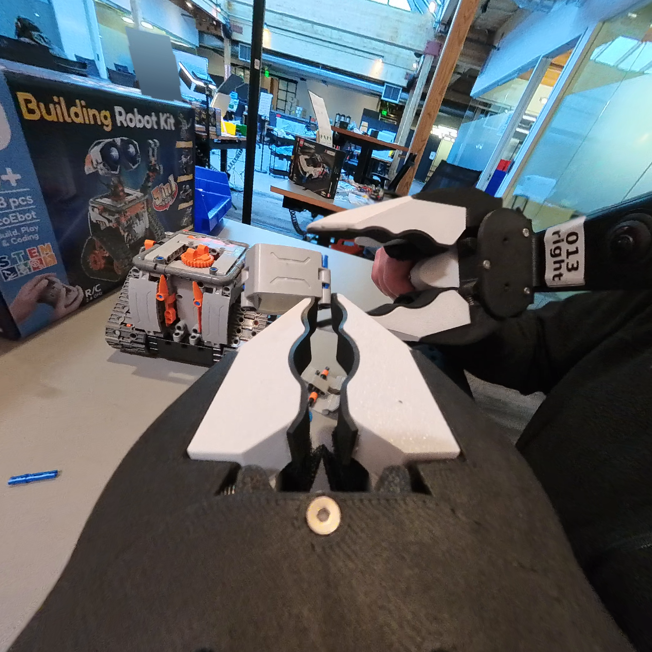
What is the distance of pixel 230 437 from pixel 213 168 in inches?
165.31

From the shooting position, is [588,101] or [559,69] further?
[559,69]

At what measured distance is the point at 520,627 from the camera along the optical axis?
38mm

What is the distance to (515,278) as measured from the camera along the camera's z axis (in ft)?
0.61

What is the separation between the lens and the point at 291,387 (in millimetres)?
80

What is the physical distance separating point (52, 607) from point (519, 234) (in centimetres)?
24.8

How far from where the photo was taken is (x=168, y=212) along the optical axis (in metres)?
0.43

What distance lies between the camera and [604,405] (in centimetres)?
22.6

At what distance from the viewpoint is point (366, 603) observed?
0.131ft

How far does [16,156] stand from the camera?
0.745ft

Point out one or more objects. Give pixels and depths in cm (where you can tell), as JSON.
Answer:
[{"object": "blue bin", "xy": [211, 197]}, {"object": "robot kit box", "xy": [98, 169], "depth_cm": 29.9}, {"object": "grey brick assembly", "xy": [282, 275], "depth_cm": 13.1}, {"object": "blue pin", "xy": [33, 476], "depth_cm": 19.0}, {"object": "table", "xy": [53, 405], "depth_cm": 23.5}]

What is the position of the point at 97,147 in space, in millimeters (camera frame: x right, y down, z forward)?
(-242, -188, 289)

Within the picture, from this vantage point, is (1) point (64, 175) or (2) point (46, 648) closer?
(2) point (46, 648)

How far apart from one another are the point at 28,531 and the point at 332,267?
1.813ft

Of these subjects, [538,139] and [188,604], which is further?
[538,139]

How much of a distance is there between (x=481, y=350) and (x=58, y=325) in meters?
0.49

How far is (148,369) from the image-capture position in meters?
0.29

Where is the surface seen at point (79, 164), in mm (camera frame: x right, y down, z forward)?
(-249, -163, 277)
